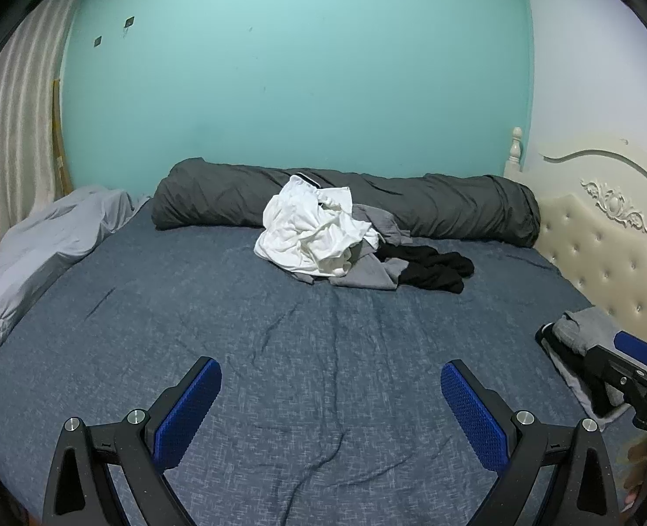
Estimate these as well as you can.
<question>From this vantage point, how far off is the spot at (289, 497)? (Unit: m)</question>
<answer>0.274 meters.</answer>
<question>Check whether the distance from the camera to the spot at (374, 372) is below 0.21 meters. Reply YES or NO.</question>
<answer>NO.</answer>
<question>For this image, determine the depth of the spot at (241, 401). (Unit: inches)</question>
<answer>16.2 inches.</answer>
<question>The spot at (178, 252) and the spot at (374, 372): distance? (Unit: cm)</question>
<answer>74.5 centimeters.</answer>
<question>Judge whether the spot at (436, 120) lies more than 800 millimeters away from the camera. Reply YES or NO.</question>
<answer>YES.</answer>
